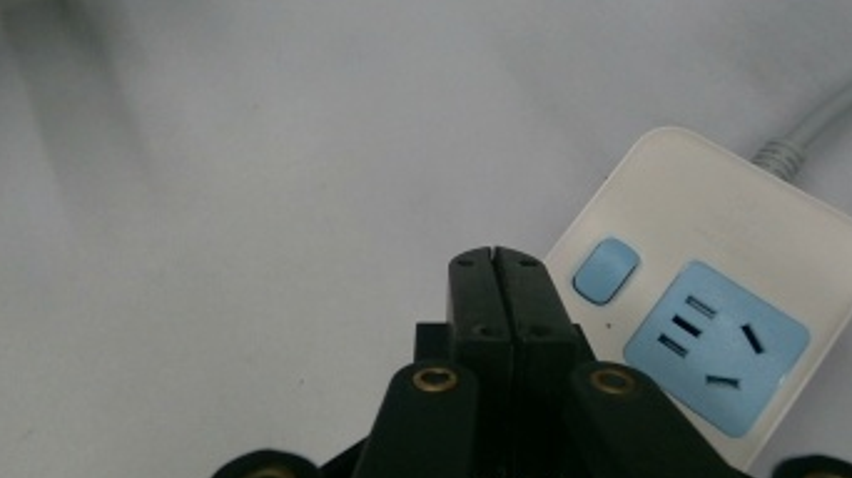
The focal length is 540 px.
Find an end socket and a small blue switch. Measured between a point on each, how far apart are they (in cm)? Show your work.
End socket: at (716, 349), depth ~ 13.6 cm
Small blue switch: at (606, 267), depth ~ 14.7 cm
Difference in the image plane ~ 3.2 cm
Depth difference = 14.7 - 13.6 = 1.1 cm
Distance = sqrt(difference in the image plane**2 + depth difference**2) = sqrt(3.2**2 + 1.1**2) = 3.4 cm
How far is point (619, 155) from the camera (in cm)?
18.7
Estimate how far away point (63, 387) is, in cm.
20.4
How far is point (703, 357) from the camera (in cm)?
13.6
